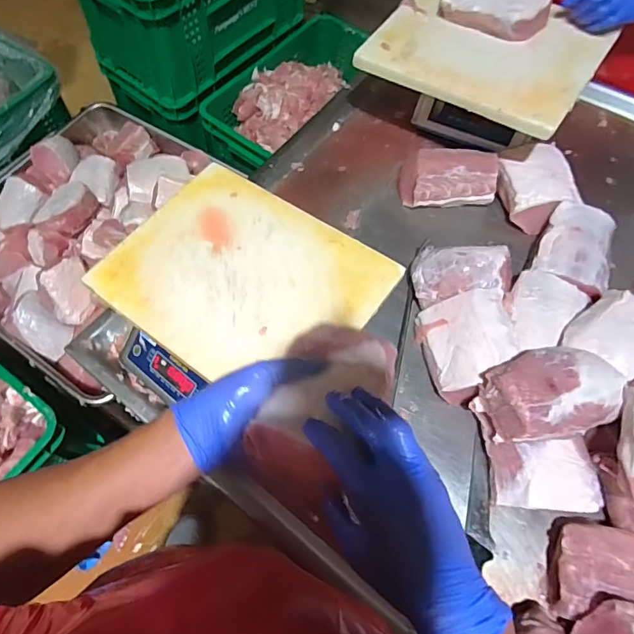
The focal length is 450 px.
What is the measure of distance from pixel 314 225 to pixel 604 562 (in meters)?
0.570

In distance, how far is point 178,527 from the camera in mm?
1292

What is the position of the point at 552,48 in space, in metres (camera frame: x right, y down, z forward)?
(0.389, -0.454, 0.829)

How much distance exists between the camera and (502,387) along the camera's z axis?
622mm

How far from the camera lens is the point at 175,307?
61.4 centimetres

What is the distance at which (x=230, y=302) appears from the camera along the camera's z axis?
63.2 cm

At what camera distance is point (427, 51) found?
84.4 centimetres

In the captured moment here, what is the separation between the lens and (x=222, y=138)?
44.07 inches

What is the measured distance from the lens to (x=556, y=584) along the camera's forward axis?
60.3 centimetres

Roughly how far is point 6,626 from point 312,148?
926 millimetres

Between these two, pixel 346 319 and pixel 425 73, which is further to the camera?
pixel 425 73

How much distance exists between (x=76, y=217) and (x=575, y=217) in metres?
0.987

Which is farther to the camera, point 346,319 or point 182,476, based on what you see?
point 346,319

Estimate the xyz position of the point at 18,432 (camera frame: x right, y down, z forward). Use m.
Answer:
(-0.613, 0.238, 0.849)

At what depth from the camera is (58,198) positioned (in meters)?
0.998

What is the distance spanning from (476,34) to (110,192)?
0.837m

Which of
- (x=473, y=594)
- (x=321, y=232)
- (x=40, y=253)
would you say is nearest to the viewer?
(x=473, y=594)

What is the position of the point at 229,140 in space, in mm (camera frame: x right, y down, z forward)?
(-226, -443, 1117)

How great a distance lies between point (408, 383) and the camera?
2.418 ft

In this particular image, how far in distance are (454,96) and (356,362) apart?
599 millimetres

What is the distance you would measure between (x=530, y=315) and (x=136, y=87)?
1.085 m

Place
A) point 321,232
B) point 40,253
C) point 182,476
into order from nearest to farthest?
point 182,476, point 321,232, point 40,253

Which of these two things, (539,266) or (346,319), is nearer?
(346,319)
